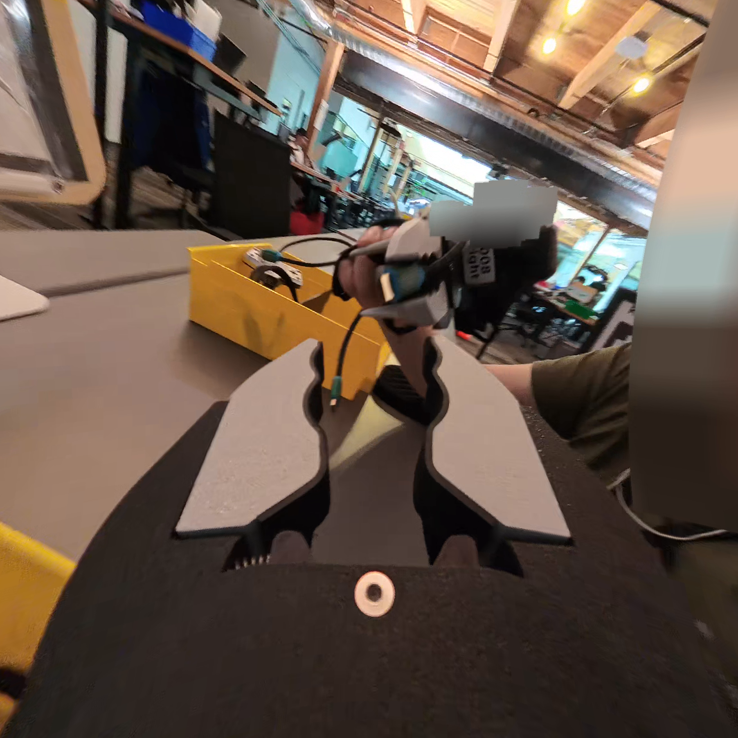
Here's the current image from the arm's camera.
Input: What's the camera depth reading for the table located at (92, 352) in cm? Leave out the unit.
Output: 36
Input: Is the gap between the camera and the yellow bin located at (249, 314) smaller than 30 cm? True or false?
Output: false
Input: Say the depth of point (142, 424). Answer in cm. Leave out the unit.
Output: 31
Input: Can you measure point (317, 227) to the yellow bin located at (249, 314) in cm? Leave out the unit.
Output: 494
Input: Tell me if point (18, 632) is farther away than point (347, 375). True or false?
Output: false
